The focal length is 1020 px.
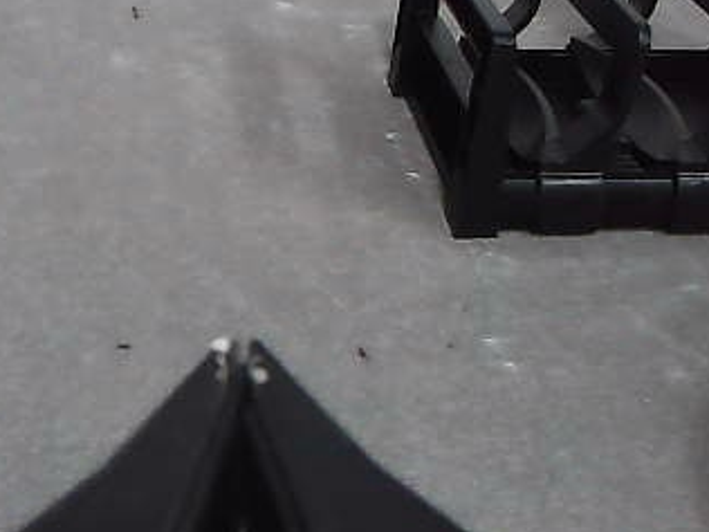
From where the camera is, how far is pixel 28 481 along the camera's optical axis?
0.259 m

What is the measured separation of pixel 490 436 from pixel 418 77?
0.620 feet

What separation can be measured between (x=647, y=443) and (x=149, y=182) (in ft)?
0.619

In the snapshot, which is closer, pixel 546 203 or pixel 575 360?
pixel 575 360

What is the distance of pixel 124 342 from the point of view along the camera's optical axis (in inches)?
11.95

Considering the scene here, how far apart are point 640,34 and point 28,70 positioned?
0.251 meters

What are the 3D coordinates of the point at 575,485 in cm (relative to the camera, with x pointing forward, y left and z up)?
(28.5, -5.7, -5.7)

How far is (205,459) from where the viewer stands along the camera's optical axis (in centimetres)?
9.9

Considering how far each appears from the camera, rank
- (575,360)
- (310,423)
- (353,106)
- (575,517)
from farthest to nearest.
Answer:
(353,106), (575,360), (575,517), (310,423)

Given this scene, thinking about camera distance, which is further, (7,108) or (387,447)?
(7,108)

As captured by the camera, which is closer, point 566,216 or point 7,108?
point 566,216

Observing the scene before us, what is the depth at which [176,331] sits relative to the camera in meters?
0.311

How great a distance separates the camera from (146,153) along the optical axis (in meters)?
0.388

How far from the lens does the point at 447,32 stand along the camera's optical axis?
416 millimetres

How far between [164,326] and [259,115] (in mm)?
138

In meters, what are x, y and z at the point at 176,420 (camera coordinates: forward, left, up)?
(0.106, 0.018, -0.016)

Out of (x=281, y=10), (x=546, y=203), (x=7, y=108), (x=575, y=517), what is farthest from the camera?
(x=281, y=10)

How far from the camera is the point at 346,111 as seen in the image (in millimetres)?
434

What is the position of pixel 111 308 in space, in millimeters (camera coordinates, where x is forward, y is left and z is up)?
(314, 76, -14)

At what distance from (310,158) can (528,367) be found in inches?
5.04

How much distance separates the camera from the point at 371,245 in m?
0.358

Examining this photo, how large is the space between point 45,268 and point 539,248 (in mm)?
171

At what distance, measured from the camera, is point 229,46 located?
18.58 inches
